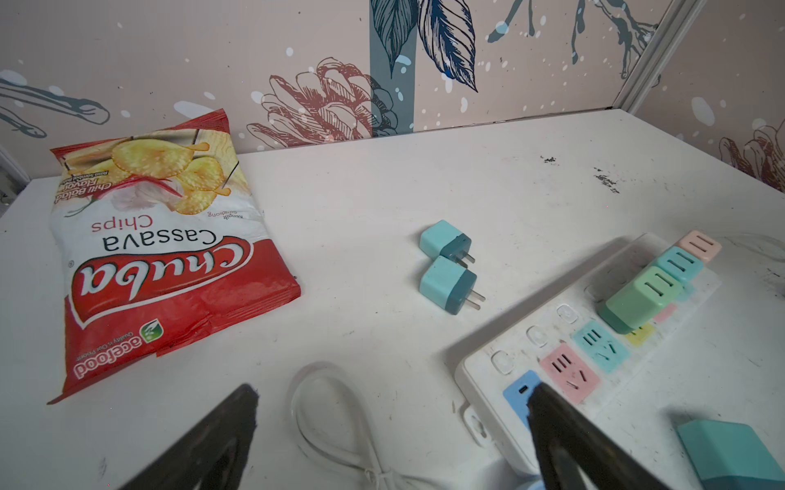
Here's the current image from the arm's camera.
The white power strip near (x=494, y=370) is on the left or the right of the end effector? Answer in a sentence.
Relative to my fingers, the white power strip near (x=494, y=370) is on my right.

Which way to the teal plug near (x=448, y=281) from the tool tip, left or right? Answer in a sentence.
To line up with the teal plug near (x=448, y=281), the gripper must shift right.

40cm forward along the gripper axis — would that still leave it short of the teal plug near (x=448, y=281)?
no

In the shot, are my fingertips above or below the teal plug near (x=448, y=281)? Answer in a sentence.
The fingertips appear below the teal plug near (x=448, y=281) in the shot.

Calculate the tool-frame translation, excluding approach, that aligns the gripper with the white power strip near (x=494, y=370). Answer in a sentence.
To center the white power strip near (x=494, y=370) on the tool axis, the gripper moves 0.083m to the right and 0.094m down.

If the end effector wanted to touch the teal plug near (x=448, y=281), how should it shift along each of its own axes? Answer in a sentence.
In the end effector's own frame, reaching the teal plug near (x=448, y=281) takes a move of 0.059m to the right, 0.069m down and 0.163m forward.

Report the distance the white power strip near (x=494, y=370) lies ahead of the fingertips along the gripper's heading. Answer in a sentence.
The fingertips would draw even with the white power strip near (x=494, y=370) after a forward move of 0.087m.

